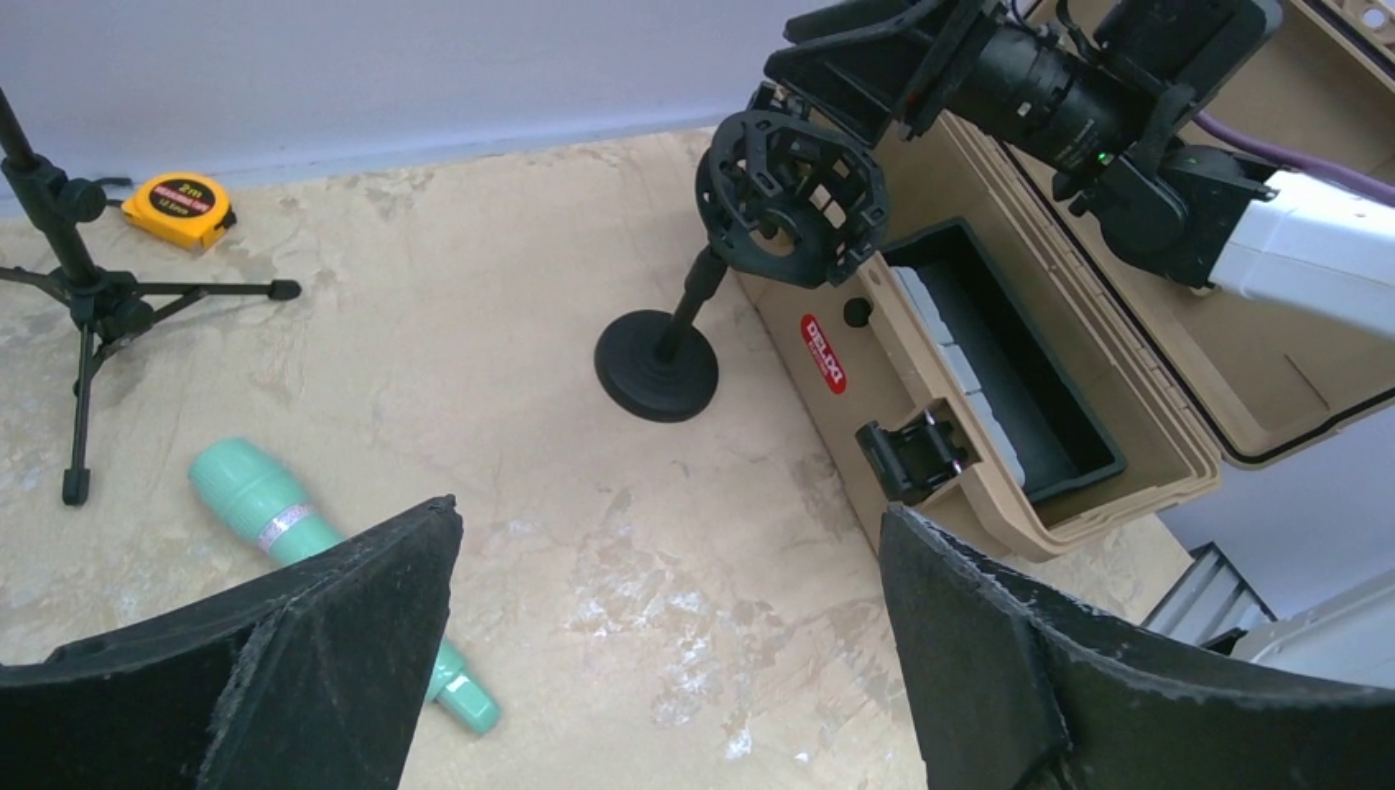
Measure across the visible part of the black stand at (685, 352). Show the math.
True span ≈ 9.2 cm
Edge pixels: (651, 309), (715, 389)
Apparent span = √((715 - 651)² + (389 - 309)²) = 102 px
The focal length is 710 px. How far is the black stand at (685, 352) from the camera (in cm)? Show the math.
Depth = focal length · true span / apparent span = 710 · 9.2 / 102 = 64.0 cm
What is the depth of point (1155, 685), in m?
0.061
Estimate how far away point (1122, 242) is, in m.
0.413
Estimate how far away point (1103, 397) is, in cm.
60.3
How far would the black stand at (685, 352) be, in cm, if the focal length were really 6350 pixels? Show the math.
Depth = focal length · true span / apparent span = 6350 · 9.2 / 102 = 572.7 cm
